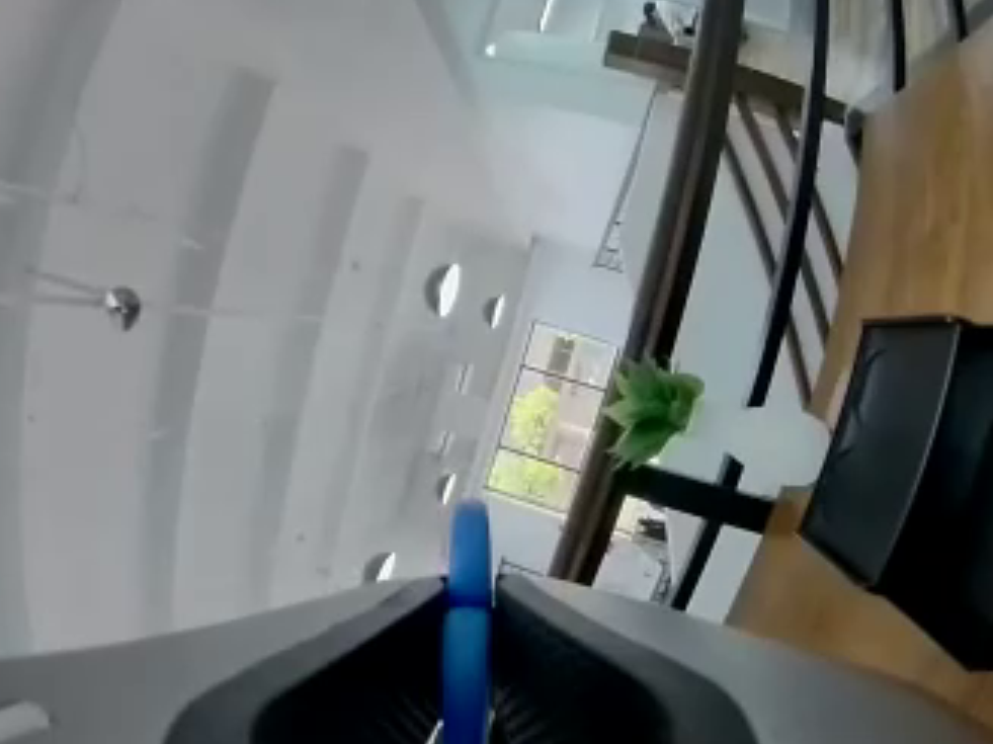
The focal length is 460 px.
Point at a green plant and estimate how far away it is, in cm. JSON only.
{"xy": [651, 405], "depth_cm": 57.2}
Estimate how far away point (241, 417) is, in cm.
396.9
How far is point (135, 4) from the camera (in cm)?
178.4
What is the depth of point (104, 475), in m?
2.715
